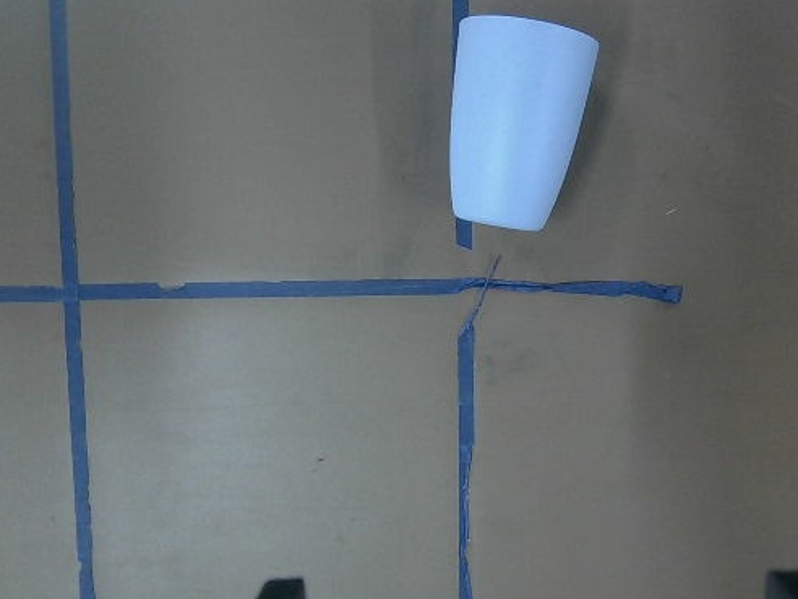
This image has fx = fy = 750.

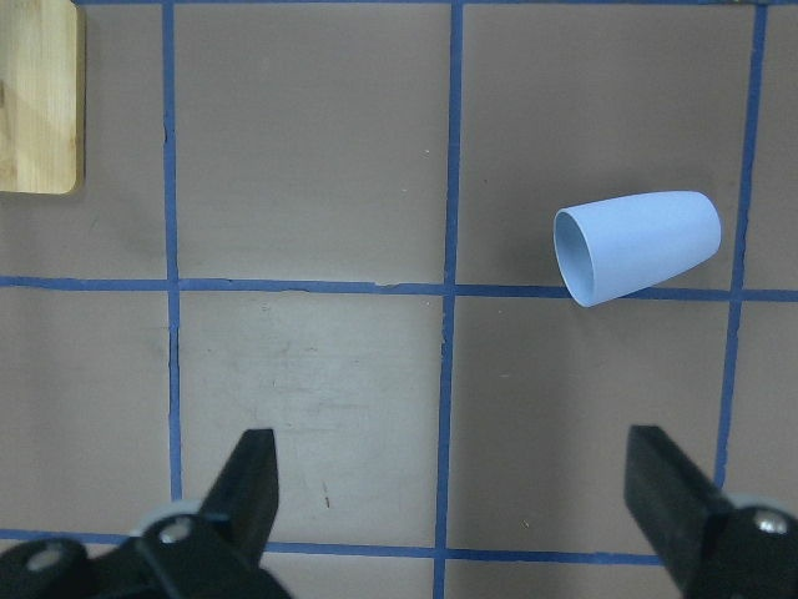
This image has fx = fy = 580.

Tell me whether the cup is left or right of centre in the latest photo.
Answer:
right
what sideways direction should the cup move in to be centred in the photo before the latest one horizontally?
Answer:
left
